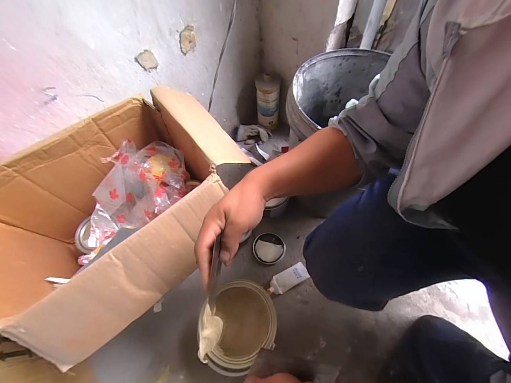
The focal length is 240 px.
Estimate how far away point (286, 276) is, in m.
0.65
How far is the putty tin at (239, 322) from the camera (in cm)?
55.3
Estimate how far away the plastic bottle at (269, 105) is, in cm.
84.5
